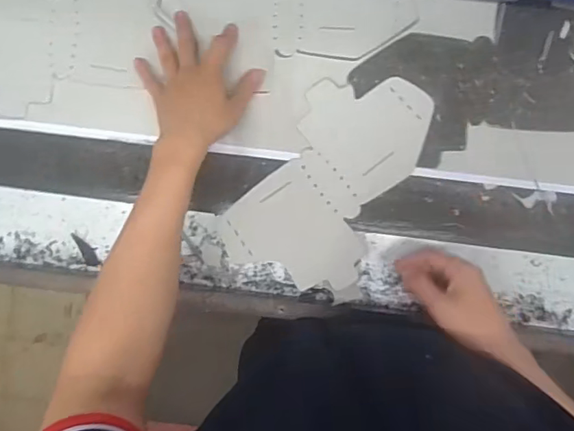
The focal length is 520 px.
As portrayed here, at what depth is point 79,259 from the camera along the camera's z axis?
666 millimetres

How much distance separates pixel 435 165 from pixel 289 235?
0.636 ft

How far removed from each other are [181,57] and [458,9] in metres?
0.323

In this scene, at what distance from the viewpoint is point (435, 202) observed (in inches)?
24.28

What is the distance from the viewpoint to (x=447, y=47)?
60.3 centimetres

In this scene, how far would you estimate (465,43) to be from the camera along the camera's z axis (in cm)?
60.1

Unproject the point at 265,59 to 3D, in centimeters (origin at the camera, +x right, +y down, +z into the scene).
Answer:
(-2.5, -18.2, 60.5)

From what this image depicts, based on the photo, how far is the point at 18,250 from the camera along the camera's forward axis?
66.4 centimetres

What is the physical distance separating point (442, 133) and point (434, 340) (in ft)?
0.805

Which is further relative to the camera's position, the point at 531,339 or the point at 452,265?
the point at 531,339

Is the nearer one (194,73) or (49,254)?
(194,73)

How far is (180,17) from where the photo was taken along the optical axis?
1.996 ft

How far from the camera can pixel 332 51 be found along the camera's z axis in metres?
0.608

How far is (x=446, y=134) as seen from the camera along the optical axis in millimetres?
608

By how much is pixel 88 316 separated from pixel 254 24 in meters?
0.378

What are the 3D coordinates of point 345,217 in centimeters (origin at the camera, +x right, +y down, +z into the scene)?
(7.0, 0.2, 62.1)

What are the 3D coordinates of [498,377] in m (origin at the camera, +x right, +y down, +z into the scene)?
(0.172, 0.131, 0.419)

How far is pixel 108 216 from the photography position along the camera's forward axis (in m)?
0.654

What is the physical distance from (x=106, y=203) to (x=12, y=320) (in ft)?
4.355

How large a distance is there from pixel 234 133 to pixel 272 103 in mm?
59
